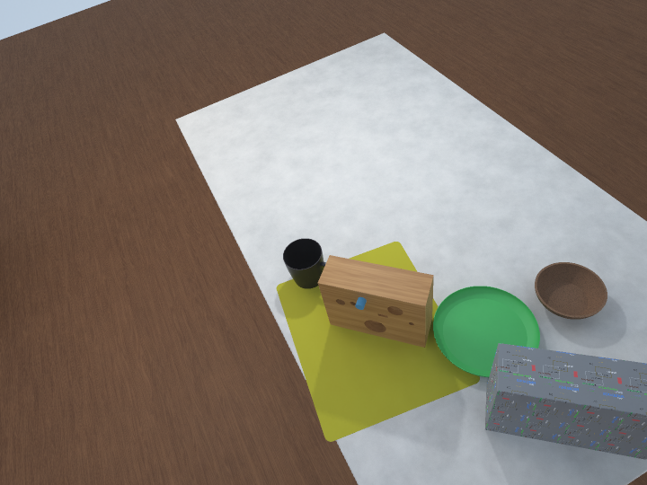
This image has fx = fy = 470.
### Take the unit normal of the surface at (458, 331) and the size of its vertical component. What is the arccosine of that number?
0 degrees.

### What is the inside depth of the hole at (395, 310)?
10mm.

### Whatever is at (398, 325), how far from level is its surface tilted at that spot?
90 degrees.

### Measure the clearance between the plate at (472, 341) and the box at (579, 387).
11mm.

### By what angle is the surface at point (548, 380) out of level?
0 degrees.

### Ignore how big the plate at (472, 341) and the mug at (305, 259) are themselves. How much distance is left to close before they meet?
224mm.

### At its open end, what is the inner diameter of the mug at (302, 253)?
82mm.

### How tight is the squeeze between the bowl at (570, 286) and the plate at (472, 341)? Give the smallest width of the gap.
24mm.

